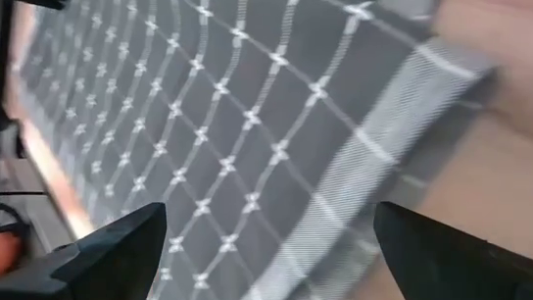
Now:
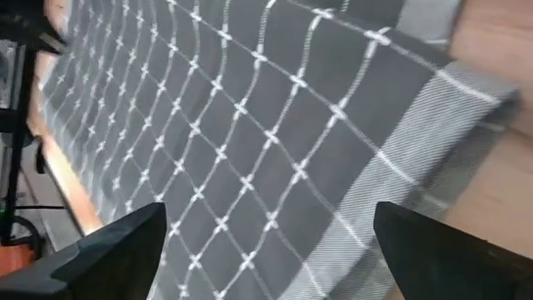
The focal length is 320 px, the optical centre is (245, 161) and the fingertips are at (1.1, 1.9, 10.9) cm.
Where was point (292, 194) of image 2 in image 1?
[273, 175]
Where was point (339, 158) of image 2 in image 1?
[319, 137]
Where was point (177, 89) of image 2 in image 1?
[156, 69]
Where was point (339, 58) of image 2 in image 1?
[320, 34]
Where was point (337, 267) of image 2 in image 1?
[316, 248]
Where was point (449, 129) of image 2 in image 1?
[427, 107]
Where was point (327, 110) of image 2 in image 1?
[307, 88]
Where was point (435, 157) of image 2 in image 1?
[413, 135]
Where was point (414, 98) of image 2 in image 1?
[394, 75]
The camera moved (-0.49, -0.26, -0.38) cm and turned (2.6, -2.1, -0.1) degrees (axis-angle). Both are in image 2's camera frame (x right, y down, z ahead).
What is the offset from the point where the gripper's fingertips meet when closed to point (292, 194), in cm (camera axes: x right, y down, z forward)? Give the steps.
Match in image 1: (273, 175)
Lens distortion: small
Without the rotation = (273, 175) rotated by (-2.6, 2.1, 0.1) degrees = (285, 190)
Shift in x = 285 - 292 = -7 px, too small to triangulate
Estimated depth ~ 17.1 cm
Right of the camera = (x - centre x) * depth / focal length = (292 - 245) * 17.1 / 320 = 2.5 cm
Down from the camera = (y - centre y) * depth / focal length = (194 - 161) * 17.1 / 320 = 1.8 cm
From the fingertips = (right, down, depth) - fingertips = (2.5, 1.8, 17.1) - (1.1, 1.9, 10.9) = (1.4, -0.1, 6.2) cm
Between the fingers? no
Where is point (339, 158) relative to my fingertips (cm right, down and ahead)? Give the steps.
Match in image 1: (319, 137)
Lens distortion: small
Without the rotation = (319, 137) rotated by (-2.6, 2.1, 0.1) degrees = (331, 152)
Shift in x = 331 - 339 = -8 px, too small to triangulate
Estimated depth ~ 14.6 cm
Right of the camera = (x - centre x) * depth / focal length = (339 - 245) * 14.6 / 320 = 4.3 cm
Down from the camera = (y - centre y) * depth / focal length = (158 - 161) * 14.6 / 320 = -0.1 cm
From the fingertips = (right, down, depth) - fingertips = (4.3, -0.1, 14.6) - (1.1, 1.9, 10.9) = (3.2, -2.0, 3.7) cm
Between the fingers? no
